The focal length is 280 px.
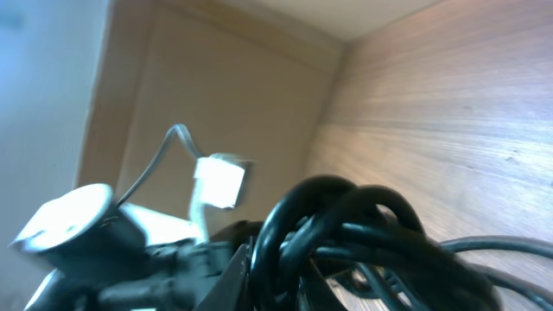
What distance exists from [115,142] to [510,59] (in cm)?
104.4

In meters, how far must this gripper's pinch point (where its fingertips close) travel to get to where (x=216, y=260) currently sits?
0.117

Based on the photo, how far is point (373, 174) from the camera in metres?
0.571

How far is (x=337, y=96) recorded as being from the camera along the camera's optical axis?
0.889 meters

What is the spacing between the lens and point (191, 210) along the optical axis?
3.342ft

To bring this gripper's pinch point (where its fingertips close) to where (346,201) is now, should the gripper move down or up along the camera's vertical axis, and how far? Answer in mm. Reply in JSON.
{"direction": "up", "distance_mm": 19}

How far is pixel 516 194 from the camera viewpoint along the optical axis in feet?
0.984

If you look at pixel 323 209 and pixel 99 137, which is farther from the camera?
pixel 99 137

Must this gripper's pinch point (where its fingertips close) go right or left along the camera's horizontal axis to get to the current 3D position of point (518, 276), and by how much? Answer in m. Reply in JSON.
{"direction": "right", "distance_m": 0.243}

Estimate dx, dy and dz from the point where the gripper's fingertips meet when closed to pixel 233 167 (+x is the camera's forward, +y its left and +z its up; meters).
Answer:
(0.126, 0.031, 0.025)

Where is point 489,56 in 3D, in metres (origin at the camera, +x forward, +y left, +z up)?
(0.385, -0.300, 0.137)

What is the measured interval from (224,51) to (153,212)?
618 millimetres

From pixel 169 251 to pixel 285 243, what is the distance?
177 mm

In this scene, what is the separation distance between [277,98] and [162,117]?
398mm

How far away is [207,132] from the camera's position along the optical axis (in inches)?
38.07

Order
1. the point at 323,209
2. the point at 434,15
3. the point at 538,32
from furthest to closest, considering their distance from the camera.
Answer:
the point at 434,15, the point at 538,32, the point at 323,209

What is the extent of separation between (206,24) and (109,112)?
43.9 cm

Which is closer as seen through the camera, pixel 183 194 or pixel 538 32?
pixel 538 32

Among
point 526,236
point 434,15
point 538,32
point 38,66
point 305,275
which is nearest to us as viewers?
point 305,275

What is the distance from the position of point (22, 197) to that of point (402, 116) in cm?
125.1

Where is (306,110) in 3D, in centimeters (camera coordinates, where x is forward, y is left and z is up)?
(97.7, -11.4, 15.6)

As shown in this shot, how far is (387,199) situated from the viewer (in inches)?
3.79

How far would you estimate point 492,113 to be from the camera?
0.354 metres

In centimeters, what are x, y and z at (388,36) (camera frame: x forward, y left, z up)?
(68.0, -28.0, 28.9)

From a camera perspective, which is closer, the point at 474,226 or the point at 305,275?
the point at 305,275

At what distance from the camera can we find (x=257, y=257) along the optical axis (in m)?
0.082

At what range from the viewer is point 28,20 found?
2.866 ft
